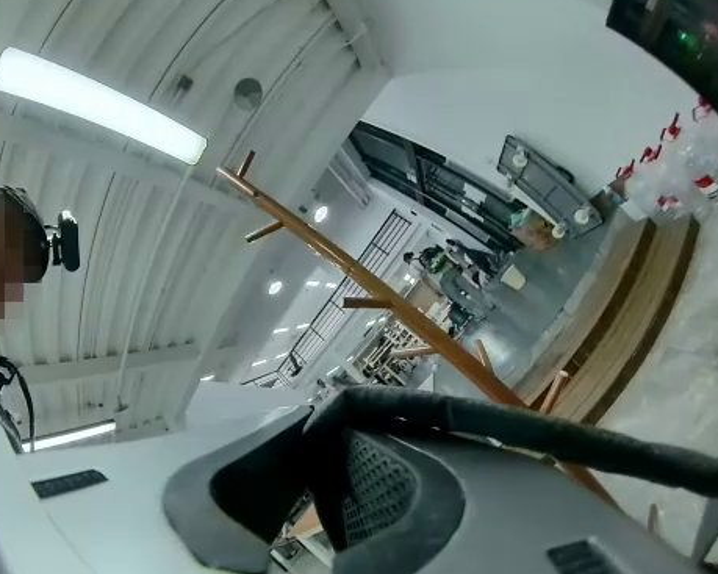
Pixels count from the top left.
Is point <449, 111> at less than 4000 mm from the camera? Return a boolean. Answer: True
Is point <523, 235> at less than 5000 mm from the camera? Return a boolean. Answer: True
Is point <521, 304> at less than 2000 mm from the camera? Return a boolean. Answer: False
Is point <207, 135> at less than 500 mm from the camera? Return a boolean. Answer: False
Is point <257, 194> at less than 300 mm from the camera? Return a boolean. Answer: False
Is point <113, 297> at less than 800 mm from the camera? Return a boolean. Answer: False
